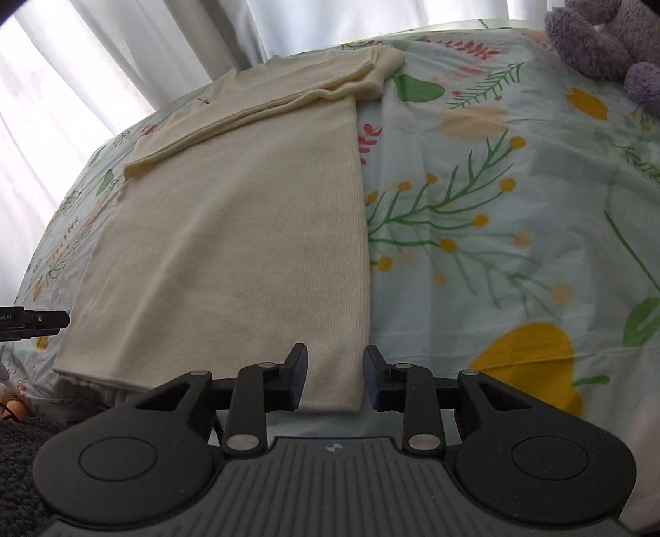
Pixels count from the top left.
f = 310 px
- Please compute the straight-line distance between the surface at (312, 219) and the surface at (340, 96).
- 18.1cm
- Could you check which is nearer to the camera, the surface at (388, 319) or the surface at (544, 58)?
- The surface at (388, 319)
- Would the surface at (449, 159) be farther from the viewpoint than the surface at (585, 305)?
- Yes
- Is the surface at (312, 219) nearer to the point the photo was taken from than the surface at (340, 96)?
- Yes
- Checking: how far is the surface at (198, 528) from my camera right now?
- 3.2cm
